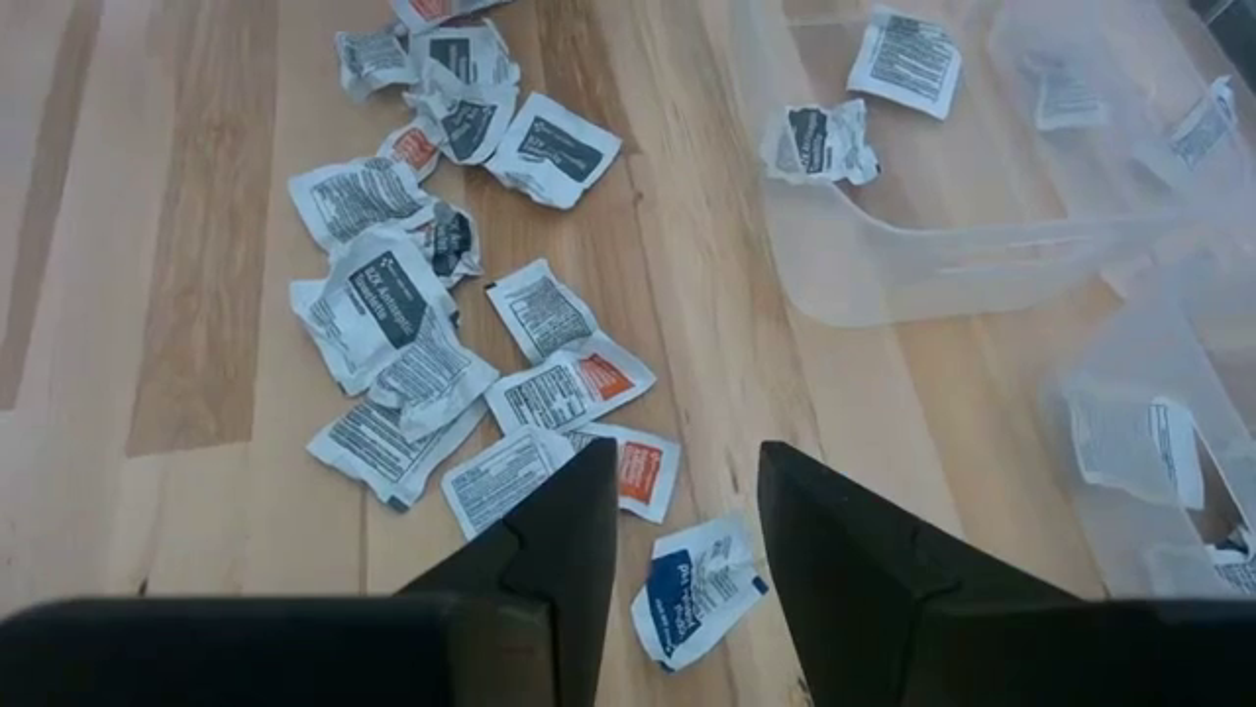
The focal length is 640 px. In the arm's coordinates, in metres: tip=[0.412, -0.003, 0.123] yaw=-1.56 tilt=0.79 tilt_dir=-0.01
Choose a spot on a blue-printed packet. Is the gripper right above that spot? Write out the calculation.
Blue-printed packet: pixel (697, 588)
Where the gripper would land: (648, 559)
Gap right in the image: about 0.017 m
Gap up in the image: about -0.010 m
Image right, in the arm's axes = (cos(yaw), sin(yaw)) = (cos(-1.56), sin(-1.56)) = (0.011, -1.000)
Image up, in the arm's axes = (-sin(yaw), cos(yaw)) = (1.000, 0.011)
Move = gap right * image right + gap up * image up = 0.017 * (0.011, -1.000) + (-0.010) * (1.000, 0.011) = (-0.010, -0.017) m
Goal = tip + move = (0.412, -0.003) + (-0.010, -0.017) = (0.402, -0.020) m
Length of the move = sqrt((-0.010)^2 + (-0.017)^2) = 0.01972 m
Lined up (within 0.02 m)? 0.01972 < 0.02, so yes
